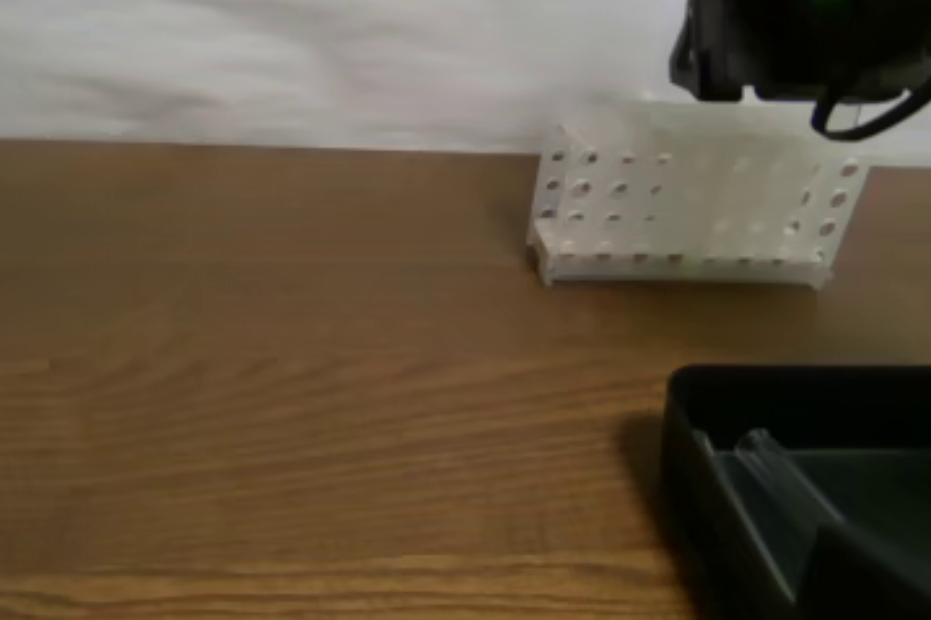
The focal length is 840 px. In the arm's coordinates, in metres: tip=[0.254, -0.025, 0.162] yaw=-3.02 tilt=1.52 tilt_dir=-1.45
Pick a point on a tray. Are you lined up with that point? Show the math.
Tray: pixel (921, 494)
Where the gripper would land if lowered straight down: below the image
Error right in the image ≈ 0.240 m
Error up in the image ≈ 0.205 m
Image right, in the arm's axes = (cos(yaw), sin(yaw)) = (cos(-3.02), sin(-3.02)) = (-0.993, -0.121)
Image up, in the arm's axes = (-sin(yaw), cos(yaw)) = (0.121, -0.993)
Move = error right × image right + error up × image up = 0.240 × (-0.993, -0.121) + 0.205 × (0.121, -0.993) = (-0.214, -0.233) m
Goal = tip + move = (0.254, -0.025) + (-0.214, -0.233) = (0.040, -0.258) m
Distance to move = √((-0.214)² + (-0.233)²) = 0.316 m
Lined up (within 0.02 m)? 0.316 ≥ 0.02, so no
